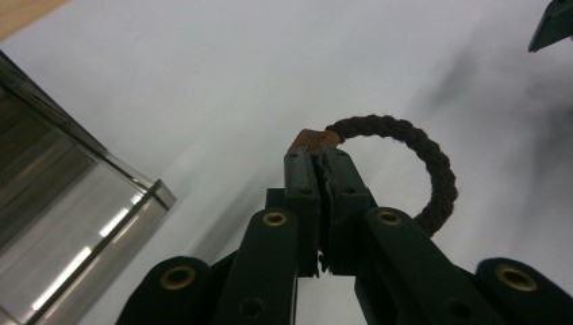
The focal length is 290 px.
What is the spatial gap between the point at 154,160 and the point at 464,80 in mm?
246

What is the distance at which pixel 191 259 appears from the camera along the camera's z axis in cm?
6.1

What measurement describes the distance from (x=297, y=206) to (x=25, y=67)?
27.5cm

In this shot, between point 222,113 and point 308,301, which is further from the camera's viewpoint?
point 222,113

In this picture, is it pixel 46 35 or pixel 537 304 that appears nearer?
pixel 537 304

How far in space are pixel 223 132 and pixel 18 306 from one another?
0.150m

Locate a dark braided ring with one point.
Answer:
(434,168)

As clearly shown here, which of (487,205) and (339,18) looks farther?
(339,18)

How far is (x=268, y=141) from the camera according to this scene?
0.207m

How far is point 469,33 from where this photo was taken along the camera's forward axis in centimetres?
26.2

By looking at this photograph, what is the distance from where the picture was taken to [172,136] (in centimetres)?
20.7

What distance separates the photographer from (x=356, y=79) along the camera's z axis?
0.771 feet

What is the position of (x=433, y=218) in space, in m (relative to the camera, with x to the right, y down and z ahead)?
(0.045, 0.017, 0.090)

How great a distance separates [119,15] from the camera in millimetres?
261

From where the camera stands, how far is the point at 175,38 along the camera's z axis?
0.250m

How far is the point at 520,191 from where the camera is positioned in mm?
195

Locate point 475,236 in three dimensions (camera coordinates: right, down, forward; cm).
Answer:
(11.7, 4.6, 18.1)

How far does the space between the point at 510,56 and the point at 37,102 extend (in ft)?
1.111
